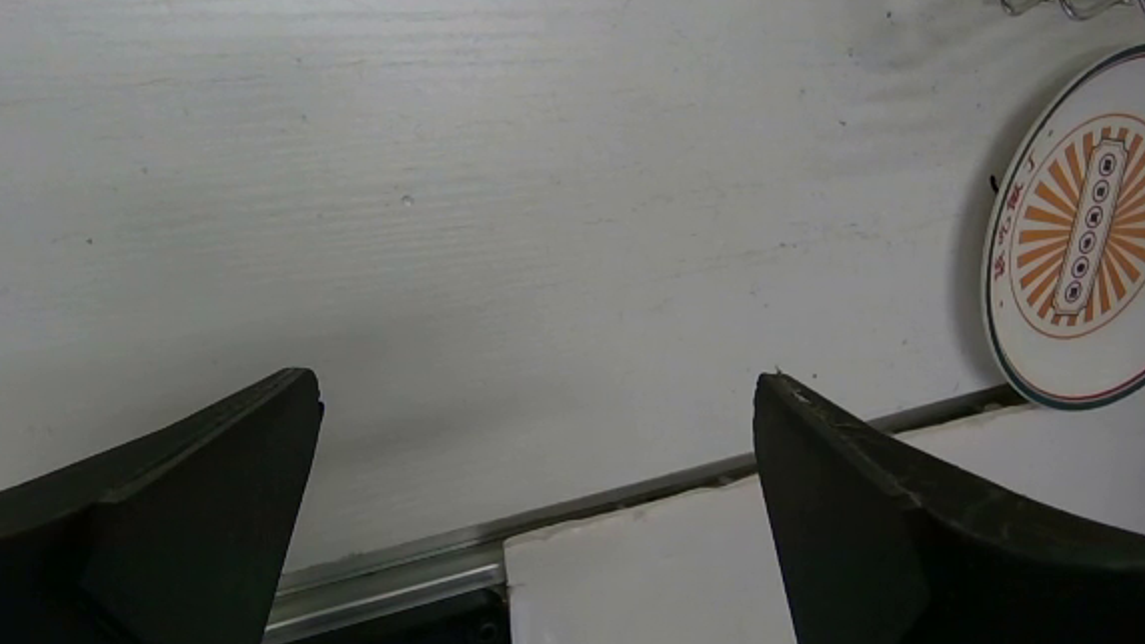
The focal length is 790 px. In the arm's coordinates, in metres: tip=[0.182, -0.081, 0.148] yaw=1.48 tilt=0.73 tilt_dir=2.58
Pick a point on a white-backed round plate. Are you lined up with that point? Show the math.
White-backed round plate: at (1101, 229)
Where the gripper would land if lowered straight down: (396, 258)
Gap right in the picture ≈ 0.344 m
Gap up in the picture ≈ -0.008 m (measured parallel to the ground, though from here the point appears above the landing spot)
Picture right, in the arm's axes = (cos(yaw), sin(yaw)) = (cos(1.48), sin(1.48)) = (0.091, 0.996)
Picture up, in the arm's axes = (-sin(yaw), cos(yaw)) = (-0.996, 0.091)
Move = gap right · picture right + gap up · picture up = 0.344 · (0.091, 0.996) + (-0.008) · (-0.996, 0.091) = (0.039, 0.342) m
New position = tip + move = (0.182, -0.081) + (0.039, 0.342) = (0.221, 0.261) m
Distance to move = √(0.039² + 0.342²) = 0.344 m
Lined up (within 0.02 m)? 0.344 ≥ 0.02, so no
